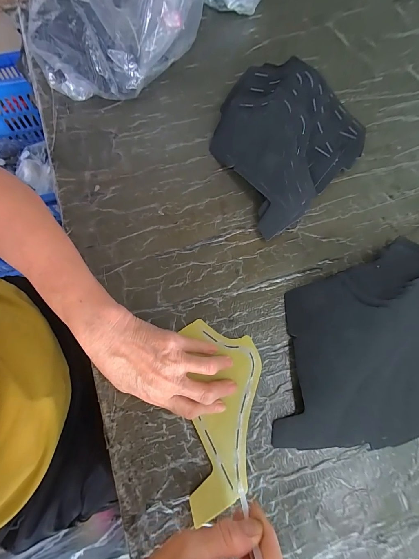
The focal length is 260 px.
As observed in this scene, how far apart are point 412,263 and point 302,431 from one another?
233mm

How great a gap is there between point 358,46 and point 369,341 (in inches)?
20.10

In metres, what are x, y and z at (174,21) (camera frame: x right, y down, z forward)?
(-0.047, -0.334, 0.356)

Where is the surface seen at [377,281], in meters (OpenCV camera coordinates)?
(0.189, 0.004, 0.310)

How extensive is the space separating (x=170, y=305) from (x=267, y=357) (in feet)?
0.428

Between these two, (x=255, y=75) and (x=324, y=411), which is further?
(x=255, y=75)

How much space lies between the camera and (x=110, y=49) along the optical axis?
35.2cm

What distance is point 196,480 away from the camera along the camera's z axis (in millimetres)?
257

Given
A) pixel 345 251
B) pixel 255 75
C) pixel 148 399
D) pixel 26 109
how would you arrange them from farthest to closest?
pixel 26 109 > pixel 255 75 > pixel 345 251 > pixel 148 399

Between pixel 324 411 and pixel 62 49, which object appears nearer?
pixel 324 411

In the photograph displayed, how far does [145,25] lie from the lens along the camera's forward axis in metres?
0.342

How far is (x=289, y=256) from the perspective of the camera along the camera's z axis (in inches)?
13.93

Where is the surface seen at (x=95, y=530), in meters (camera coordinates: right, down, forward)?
(-0.231, 0.508, 0.496)

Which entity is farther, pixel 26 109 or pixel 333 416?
pixel 26 109

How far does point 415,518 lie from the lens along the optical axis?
26.2 cm

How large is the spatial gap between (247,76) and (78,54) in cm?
24.2

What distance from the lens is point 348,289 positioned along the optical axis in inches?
12.14

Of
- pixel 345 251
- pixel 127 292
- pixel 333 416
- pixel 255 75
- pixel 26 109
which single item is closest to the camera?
pixel 333 416

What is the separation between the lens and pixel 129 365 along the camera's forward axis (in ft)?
0.773

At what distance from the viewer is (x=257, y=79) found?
0.399m

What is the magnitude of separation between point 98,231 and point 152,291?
0.360 feet

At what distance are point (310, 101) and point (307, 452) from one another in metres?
0.445

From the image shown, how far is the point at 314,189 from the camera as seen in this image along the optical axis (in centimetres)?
38.0
